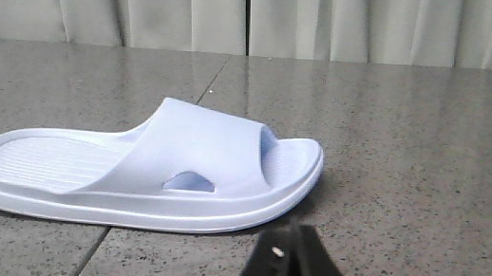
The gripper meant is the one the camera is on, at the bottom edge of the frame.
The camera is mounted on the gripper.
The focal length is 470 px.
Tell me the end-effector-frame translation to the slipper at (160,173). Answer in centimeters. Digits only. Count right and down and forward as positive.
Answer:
[-7.6, 4.9, 15.8]
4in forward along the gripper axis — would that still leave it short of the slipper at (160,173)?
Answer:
yes
